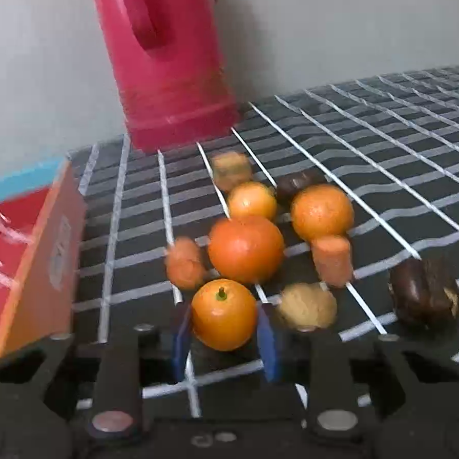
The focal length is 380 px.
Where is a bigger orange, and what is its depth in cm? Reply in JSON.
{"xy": [246, 248], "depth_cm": 19.7}
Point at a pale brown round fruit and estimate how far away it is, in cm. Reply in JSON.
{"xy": [308, 306], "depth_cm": 16.4}
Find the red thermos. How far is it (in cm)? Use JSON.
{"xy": [162, 15], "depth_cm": 36.1}
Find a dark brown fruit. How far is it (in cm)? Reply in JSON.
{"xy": [424, 293], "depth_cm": 15.2}
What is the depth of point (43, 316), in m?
0.170
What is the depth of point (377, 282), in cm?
19.4
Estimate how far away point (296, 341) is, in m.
0.099
